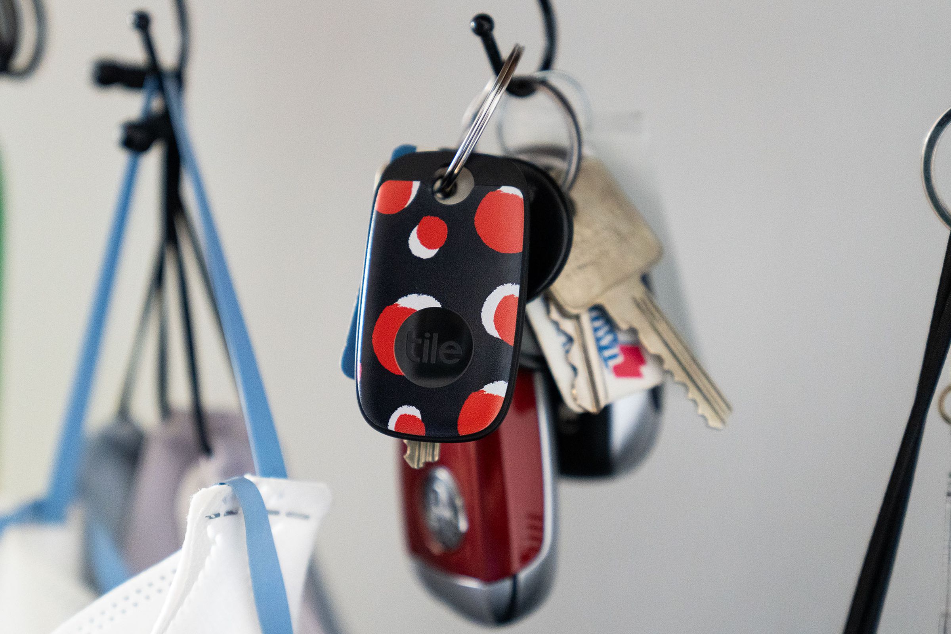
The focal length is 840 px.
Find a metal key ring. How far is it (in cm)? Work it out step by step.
Location: (478, 122)
Opposite edges: (440, 192), (520, 46)
Apparent span = sqrt((520 - 440)^2 + (192 - 46)^2) = 166 px
Actual span ≈ 3.2 cm
Depth = focal length * actual span / apparent span = 840 * 3.2 / 166 = 16.2 cm
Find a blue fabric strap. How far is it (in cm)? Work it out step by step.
Location: (230, 312)
Opposite edges: (167, 78), (273, 477)
Apparent span = sqrt((273 - 167)^2 + (477 - 78)^2) = 413 px
Actual span ≈ 10.0 cm
Depth = focal length * actual span / apparent span = 840 * 10.0 / 413 = 20.3 cm
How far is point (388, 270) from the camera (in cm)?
16.1
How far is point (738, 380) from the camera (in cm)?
21.3
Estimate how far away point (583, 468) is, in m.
0.219
